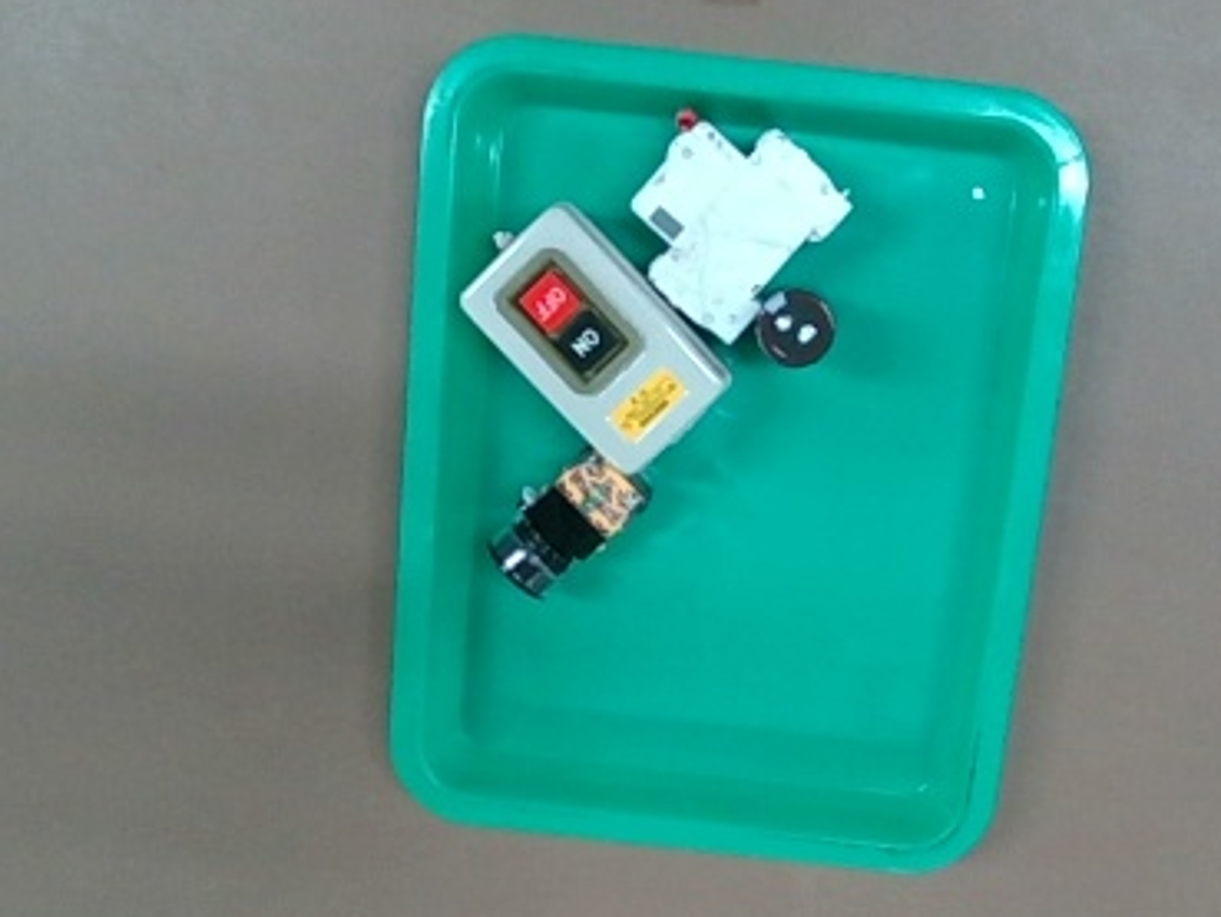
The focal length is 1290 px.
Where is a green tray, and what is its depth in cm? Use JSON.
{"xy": [779, 680], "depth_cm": 57.3}
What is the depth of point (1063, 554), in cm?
55.9
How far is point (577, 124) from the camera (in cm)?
52.4
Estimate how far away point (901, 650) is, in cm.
56.8
